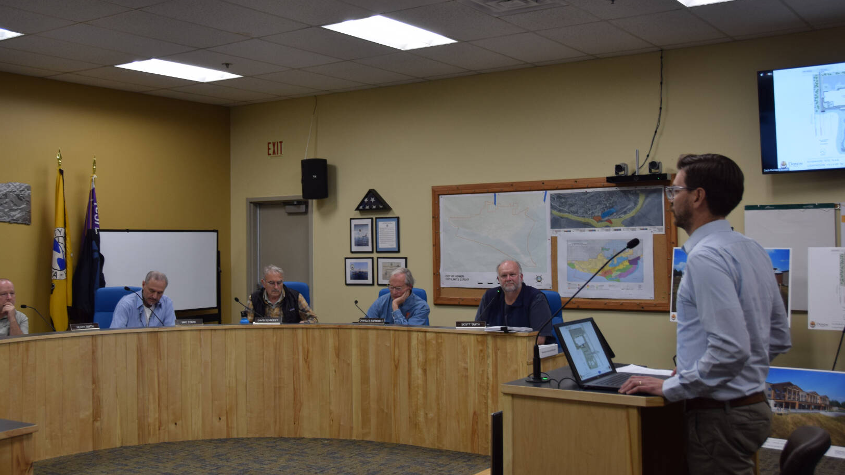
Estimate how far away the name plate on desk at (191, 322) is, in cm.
540.6
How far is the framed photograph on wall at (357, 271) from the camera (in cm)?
778.5
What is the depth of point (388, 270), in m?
7.58
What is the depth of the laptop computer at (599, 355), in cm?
274.8
